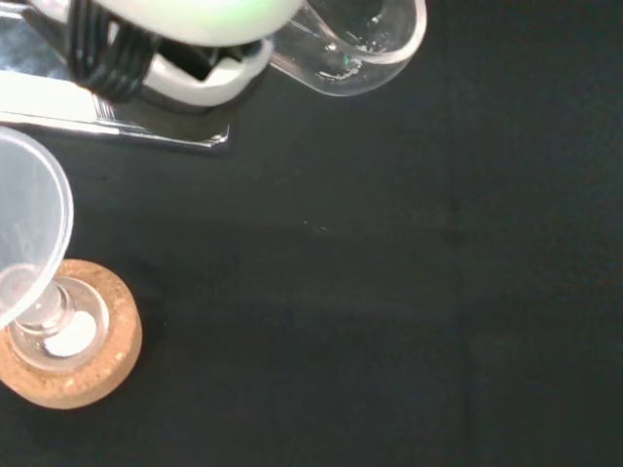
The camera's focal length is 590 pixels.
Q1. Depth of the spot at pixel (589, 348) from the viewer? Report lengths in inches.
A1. 16.1 in.

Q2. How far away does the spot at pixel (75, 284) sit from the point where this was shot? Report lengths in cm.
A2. 33.9 cm.

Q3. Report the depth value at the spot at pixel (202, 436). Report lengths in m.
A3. 0.346 m.

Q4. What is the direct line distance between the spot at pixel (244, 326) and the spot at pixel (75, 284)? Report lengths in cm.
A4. 10.4 cm.

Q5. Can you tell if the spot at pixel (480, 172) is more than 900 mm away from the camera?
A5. No.

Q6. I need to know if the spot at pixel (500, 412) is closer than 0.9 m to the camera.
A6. Yes.

